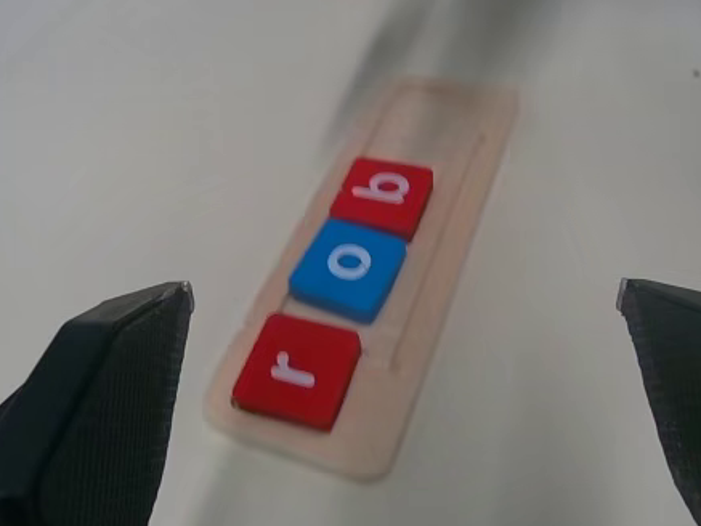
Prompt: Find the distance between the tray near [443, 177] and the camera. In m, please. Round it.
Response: Somewhere near 0.24 meters.

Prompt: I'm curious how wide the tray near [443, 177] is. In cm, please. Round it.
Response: Somewhere near 6 centimeters.

